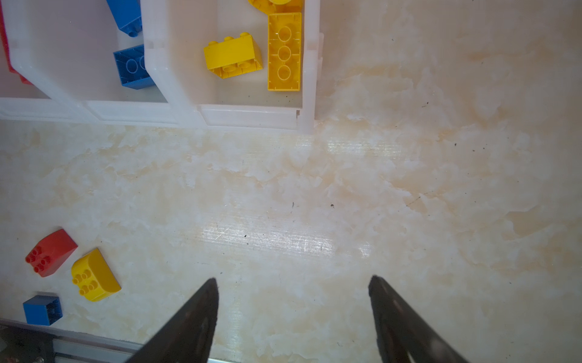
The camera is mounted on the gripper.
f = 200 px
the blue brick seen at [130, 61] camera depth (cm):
21.2
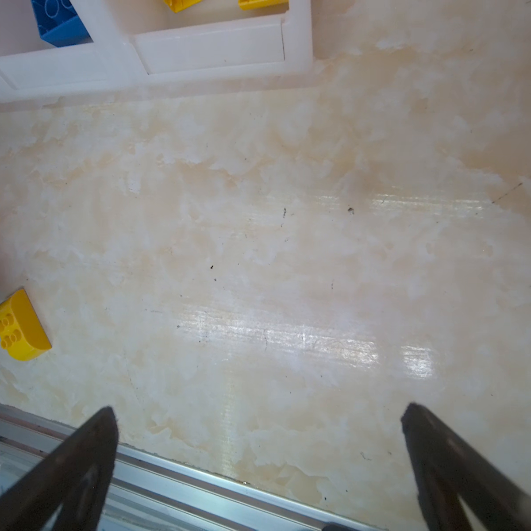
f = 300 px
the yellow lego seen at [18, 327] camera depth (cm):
28.7
